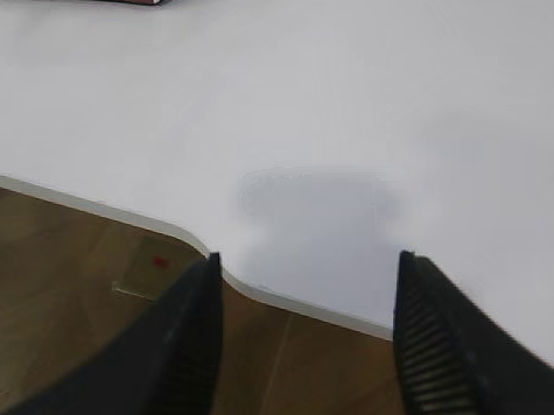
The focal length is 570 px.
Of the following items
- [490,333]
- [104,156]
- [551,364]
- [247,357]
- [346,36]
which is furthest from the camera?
[247,357]

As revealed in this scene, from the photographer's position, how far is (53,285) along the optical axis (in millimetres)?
1194

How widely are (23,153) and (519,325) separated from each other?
0.316 meters

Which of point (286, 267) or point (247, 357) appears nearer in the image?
point (286, 267)

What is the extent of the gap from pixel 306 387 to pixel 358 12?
2.681ft

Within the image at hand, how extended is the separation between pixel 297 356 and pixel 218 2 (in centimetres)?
82.2

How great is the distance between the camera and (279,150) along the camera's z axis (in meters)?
0.381

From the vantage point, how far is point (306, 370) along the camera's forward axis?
1.124 meters

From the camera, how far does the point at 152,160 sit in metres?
0.373

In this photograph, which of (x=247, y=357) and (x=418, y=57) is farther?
(x=247, y=357)

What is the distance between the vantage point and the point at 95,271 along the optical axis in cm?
121.9

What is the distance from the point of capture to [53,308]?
45.90 inches

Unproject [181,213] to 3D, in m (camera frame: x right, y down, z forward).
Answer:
(-0.058, 0.004, 0.352)

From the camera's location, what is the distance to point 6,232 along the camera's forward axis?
1249 mm

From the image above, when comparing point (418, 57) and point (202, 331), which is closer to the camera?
point (202, 331)

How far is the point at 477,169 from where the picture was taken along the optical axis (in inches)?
14.97

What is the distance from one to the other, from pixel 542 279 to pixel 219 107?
0.777 feet

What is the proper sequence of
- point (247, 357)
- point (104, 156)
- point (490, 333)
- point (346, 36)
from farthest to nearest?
point (247, 357)
point (346, 36)
point (104, 156)
point (490, 333)

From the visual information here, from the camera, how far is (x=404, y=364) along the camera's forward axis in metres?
0.114

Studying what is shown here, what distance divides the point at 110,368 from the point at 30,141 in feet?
1.085

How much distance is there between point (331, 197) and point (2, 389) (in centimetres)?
94.3

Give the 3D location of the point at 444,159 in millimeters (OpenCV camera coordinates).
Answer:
(115, -33, 384)

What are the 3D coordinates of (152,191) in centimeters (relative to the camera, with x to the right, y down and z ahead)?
(-7.7, -1.0, 36.0)
